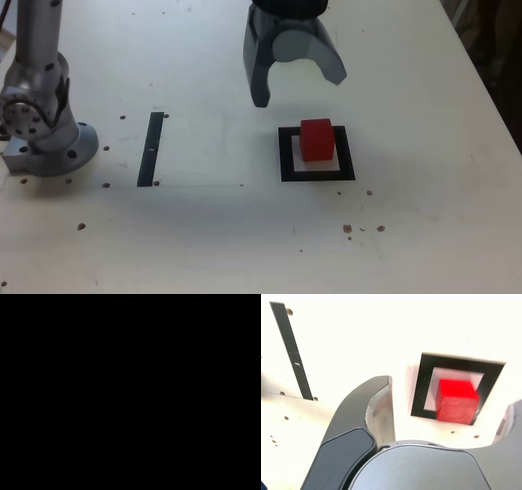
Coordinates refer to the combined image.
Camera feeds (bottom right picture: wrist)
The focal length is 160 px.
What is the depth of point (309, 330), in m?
0.20
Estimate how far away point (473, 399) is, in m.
0.17
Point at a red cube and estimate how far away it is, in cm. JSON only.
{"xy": [456, 401], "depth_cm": 17.9}
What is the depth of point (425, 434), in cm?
27.6
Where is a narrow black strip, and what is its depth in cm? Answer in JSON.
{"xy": [291, 349], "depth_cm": 22.5}
